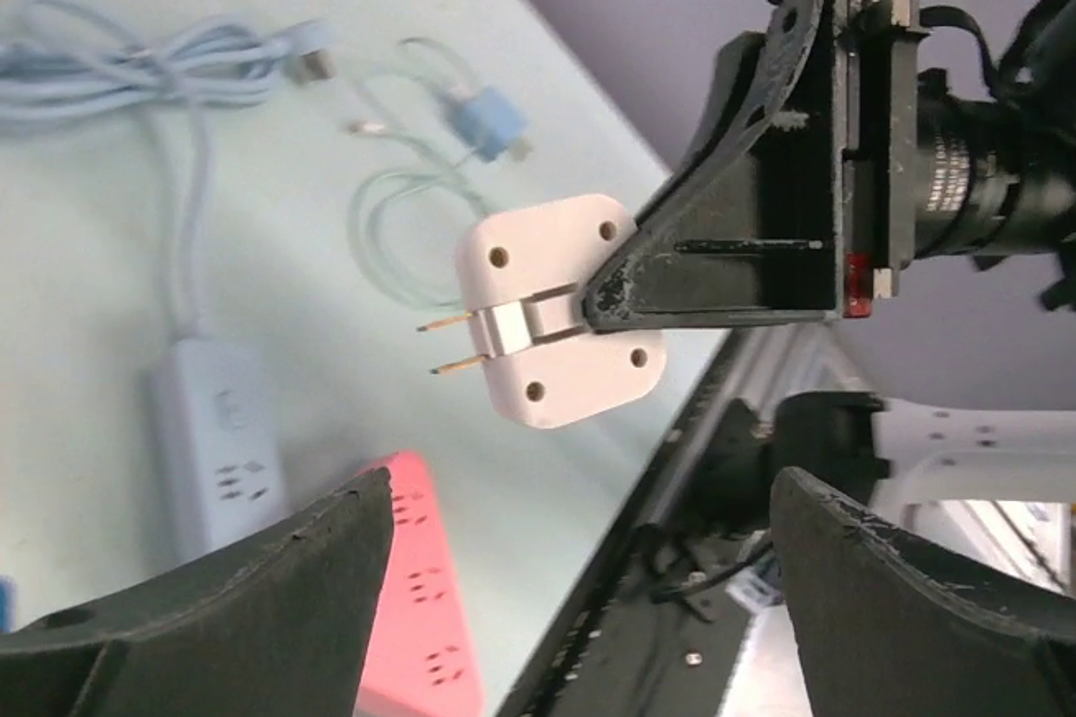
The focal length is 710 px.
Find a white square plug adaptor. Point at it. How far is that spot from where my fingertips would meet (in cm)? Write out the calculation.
Where the fingertips would meet: pixel (580, 487), depth: about 14.9 cm
White square plug adaptor: pixel (566, 371), depth: about 21.2 cm
Forward = object depth - fingertip depth = 21.2 - 14.9 = 6.3 cm
Right of the fingertips: about -0.5 cm
Down from the fingertips: about -2.6 cm
Straight-line distance = sqrt(forward^2 + right^2 + down^2) = sqrt(6.3^2 + (-0.5)^2 + (-2.6)^2) = 6.8 cm
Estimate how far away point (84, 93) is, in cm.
38.6
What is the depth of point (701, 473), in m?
0.569
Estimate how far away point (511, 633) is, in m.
0.434
